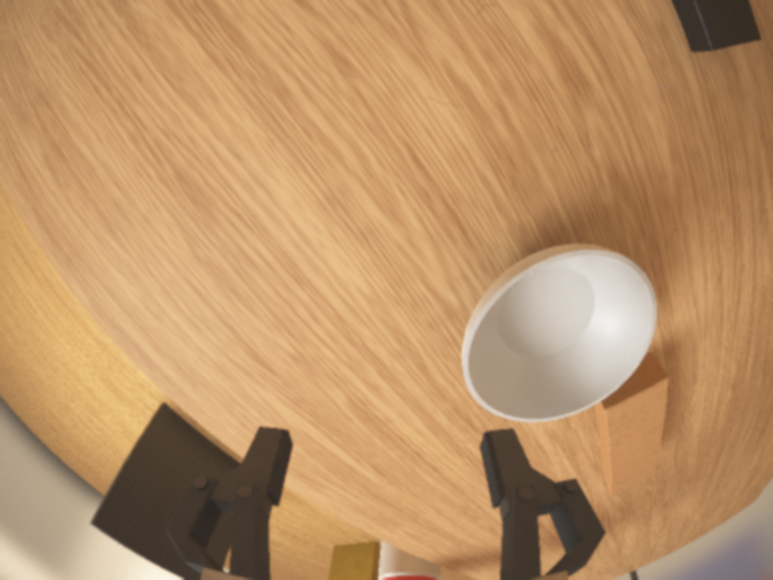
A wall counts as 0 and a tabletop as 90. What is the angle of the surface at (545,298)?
Approx. 90 deg
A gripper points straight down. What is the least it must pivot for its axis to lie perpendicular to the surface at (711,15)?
Approx. 0 deg
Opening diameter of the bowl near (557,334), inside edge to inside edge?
Approx. 8.8 cm
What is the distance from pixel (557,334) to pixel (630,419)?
Approx. 8.1 cm
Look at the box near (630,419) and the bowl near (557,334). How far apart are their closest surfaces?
Approx. 2.1 cm
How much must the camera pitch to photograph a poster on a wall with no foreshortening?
Approx. 60 deg
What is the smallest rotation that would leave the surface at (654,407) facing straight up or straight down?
Approx. 0 deg
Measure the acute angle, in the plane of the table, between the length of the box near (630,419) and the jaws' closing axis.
Approx. 60 deg
